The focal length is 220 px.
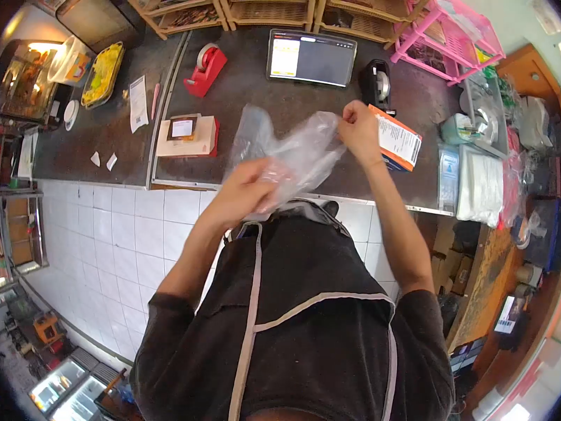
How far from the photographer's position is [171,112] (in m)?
0.593

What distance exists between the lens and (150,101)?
0.585 m

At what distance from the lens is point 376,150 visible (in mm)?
323

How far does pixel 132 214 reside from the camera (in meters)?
1.448

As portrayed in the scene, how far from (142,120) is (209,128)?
0.305 m

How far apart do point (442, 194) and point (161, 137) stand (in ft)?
3.060

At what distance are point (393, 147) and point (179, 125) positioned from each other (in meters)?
0.547

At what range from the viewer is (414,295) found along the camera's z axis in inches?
10.56

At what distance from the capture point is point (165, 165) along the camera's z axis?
0.611 meters

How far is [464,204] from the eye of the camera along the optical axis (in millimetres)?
567

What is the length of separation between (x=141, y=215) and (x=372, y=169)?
5.556 feet

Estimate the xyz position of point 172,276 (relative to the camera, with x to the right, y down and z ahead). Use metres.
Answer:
(-0.178, 0.107, 0.308)

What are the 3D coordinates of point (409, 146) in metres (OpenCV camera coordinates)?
(0.329, -0.164, 0.460)

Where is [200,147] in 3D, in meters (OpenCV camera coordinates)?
(-0.222, -0.174, 0.550)

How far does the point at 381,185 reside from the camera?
1.039 ft

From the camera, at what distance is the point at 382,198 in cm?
32.1
